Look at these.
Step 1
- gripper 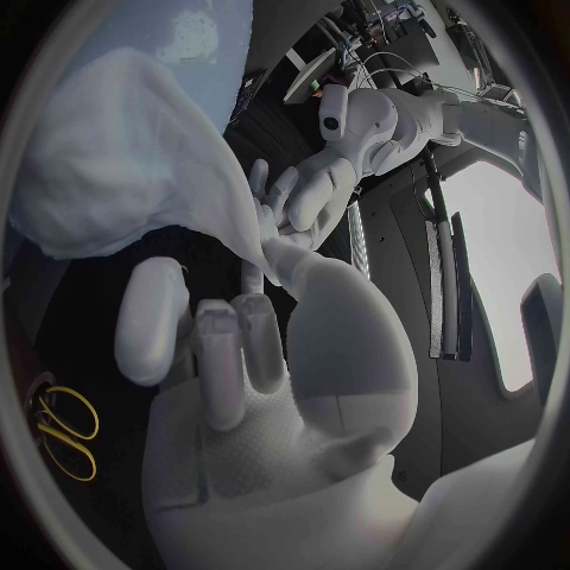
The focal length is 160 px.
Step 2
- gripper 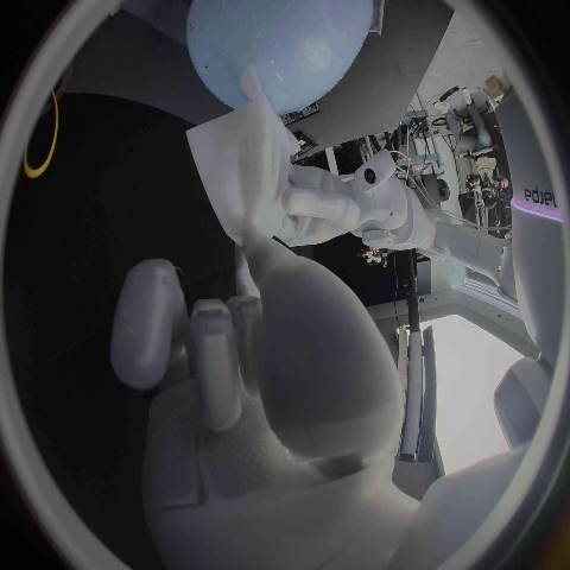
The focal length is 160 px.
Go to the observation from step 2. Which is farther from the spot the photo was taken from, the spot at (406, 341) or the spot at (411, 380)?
The spot at (406, 341) lies farther out.
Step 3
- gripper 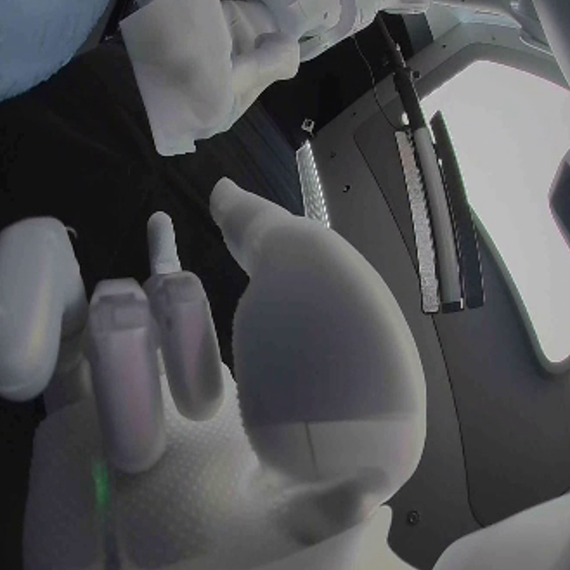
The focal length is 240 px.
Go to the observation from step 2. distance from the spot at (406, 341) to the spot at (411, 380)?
About 126 millimetres.
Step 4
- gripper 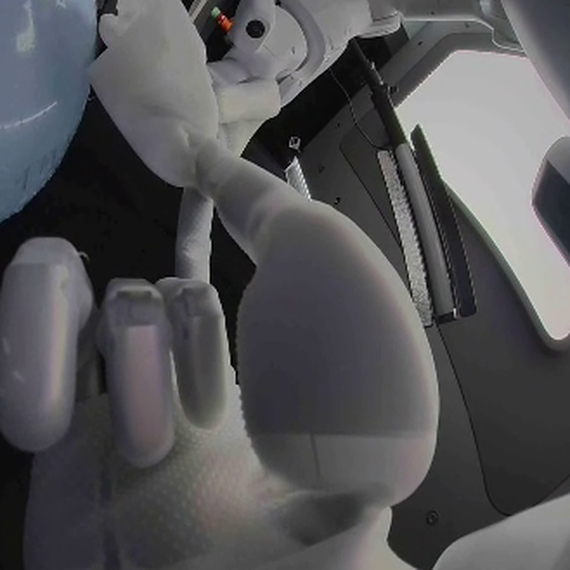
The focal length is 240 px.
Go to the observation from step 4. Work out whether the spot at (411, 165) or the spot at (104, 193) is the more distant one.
Probably the spot at (104, 193).
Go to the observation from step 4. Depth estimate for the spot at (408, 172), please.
Roughly 517 millimetres.
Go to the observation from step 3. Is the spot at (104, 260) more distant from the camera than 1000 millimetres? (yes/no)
no
